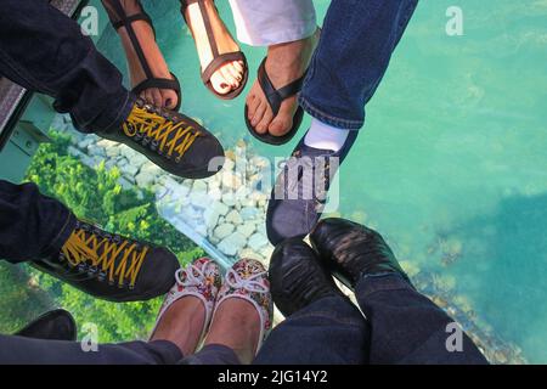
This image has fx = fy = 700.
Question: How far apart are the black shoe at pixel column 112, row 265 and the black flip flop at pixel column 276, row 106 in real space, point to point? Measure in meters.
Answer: 0.429 meters

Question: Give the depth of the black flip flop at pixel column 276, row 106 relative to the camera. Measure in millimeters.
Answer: 1340 millimeters

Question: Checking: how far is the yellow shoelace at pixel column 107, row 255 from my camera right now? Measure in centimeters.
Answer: 122.9 centimeters

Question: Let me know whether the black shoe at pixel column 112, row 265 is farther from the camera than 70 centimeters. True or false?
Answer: True

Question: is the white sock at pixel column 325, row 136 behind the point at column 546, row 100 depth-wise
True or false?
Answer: False

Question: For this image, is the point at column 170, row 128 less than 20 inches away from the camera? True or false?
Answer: False

